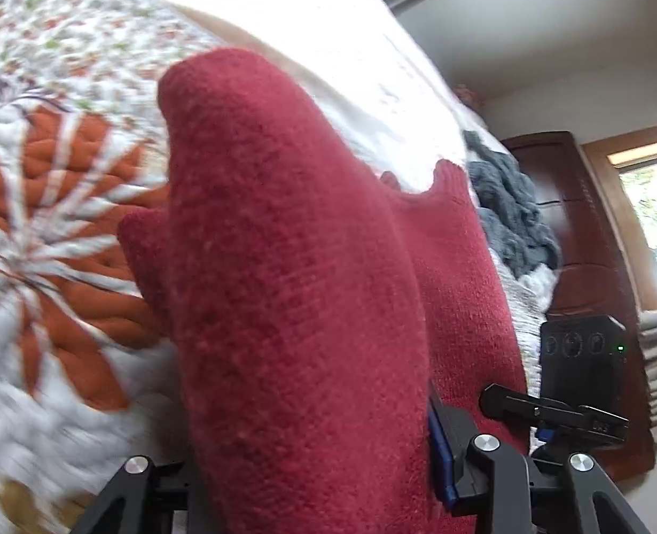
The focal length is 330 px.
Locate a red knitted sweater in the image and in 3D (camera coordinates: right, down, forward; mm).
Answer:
(294, 275), at (-5, 1, 52)

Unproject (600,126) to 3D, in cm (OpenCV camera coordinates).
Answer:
(152.2, -86.8, 127.1)

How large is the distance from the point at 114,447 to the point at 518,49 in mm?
2198

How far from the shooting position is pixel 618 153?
118.3cm

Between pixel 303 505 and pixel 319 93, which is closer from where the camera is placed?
pixel 303 505

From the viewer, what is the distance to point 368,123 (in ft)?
1.470

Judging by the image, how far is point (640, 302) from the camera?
0.976 meters

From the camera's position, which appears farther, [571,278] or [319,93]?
[571,278]

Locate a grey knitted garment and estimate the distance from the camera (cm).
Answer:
[513, 210], 93.6 cm

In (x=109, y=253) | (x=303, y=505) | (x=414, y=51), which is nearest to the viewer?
(x=303, y=505)

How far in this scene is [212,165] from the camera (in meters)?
0.052

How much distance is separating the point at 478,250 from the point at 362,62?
528 millimetres

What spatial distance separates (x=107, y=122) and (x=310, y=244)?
0.583 feet

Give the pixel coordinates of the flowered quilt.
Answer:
(27, 232)

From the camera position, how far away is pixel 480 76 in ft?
5.250

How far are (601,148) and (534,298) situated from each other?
1147 millimetres

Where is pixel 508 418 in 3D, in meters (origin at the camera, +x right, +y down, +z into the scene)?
(0.102, 0.085, 0.153)

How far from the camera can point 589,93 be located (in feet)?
4.371

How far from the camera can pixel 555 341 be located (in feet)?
0.760

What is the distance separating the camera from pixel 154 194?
0.165m
